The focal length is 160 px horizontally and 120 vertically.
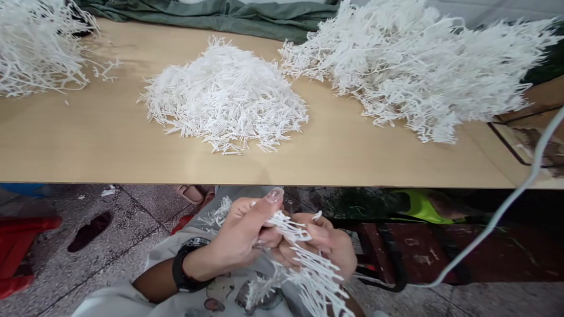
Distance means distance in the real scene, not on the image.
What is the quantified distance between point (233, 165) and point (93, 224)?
1.030 metres

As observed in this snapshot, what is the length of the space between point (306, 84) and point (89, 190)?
50.53 inches

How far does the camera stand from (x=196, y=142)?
9.59 inches

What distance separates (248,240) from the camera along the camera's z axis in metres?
0.133

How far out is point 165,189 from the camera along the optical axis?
814 mm

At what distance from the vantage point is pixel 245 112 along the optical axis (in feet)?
0.841

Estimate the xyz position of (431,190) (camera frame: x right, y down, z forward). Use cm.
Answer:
(85.5, 26.0, 132.9)

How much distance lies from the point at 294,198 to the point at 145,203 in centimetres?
92.4

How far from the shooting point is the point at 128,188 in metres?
0.738

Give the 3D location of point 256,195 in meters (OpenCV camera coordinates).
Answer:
(-0.058, 0.116, 0.379)

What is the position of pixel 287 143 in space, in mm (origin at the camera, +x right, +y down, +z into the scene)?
(8, -37, 320)

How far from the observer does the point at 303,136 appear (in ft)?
1.126

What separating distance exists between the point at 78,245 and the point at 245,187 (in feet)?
3.365

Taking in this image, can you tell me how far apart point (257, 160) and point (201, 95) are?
0.171m

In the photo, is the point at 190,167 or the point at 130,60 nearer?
the point at 190,167

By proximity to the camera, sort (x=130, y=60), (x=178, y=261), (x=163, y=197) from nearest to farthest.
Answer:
1. (x=178, y=261)
2. (x=130, y=60)
3. (x=163, y=197)

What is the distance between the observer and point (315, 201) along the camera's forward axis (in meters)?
1.182

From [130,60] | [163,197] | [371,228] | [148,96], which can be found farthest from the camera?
[163,197]

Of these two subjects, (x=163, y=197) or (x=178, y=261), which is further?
(x=163, y=197)

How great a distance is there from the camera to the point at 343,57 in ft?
1.257

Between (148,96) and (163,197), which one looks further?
(163,197)

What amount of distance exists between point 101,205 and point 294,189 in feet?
3.946

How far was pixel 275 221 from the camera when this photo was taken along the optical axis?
142 millimetres
